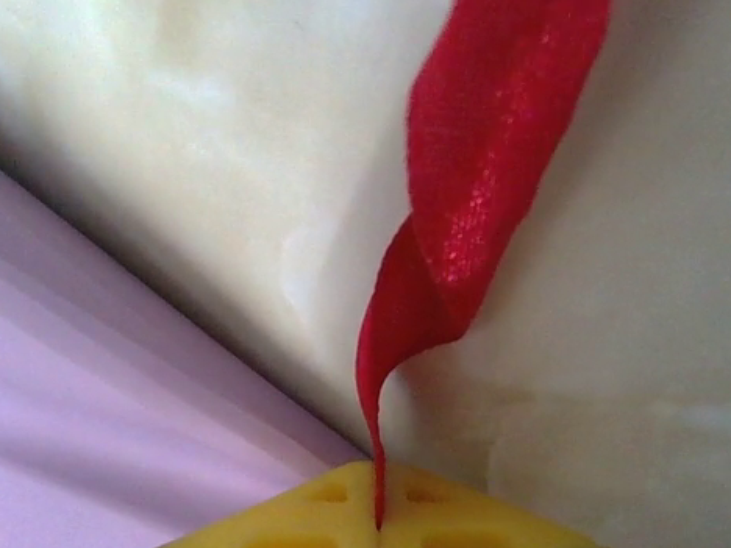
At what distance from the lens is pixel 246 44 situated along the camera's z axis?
0.07 meters

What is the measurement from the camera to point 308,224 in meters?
0.08

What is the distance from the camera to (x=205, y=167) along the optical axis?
85 mm

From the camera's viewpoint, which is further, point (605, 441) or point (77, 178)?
point (77, 178)

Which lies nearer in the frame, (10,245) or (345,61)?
(345,61)

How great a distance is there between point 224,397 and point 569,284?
5.8 cm

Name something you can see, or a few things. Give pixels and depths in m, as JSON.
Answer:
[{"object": "paper", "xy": [42, 428], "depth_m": 0.121}]

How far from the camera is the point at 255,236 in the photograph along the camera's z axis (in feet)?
0.29

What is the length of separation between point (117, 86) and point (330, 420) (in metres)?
0.06

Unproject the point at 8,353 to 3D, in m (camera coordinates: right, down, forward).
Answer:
(-0.064, 0.014, 0.110)

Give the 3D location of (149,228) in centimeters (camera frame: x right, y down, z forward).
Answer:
(-3.5, -0.7, 10.1)

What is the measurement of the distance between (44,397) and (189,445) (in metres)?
0.03

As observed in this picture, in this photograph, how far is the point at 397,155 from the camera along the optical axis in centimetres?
6.8

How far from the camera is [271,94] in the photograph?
2.84 inches

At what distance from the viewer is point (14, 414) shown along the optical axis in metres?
0.12

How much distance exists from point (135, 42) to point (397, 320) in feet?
0.16

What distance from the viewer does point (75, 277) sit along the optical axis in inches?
3.93
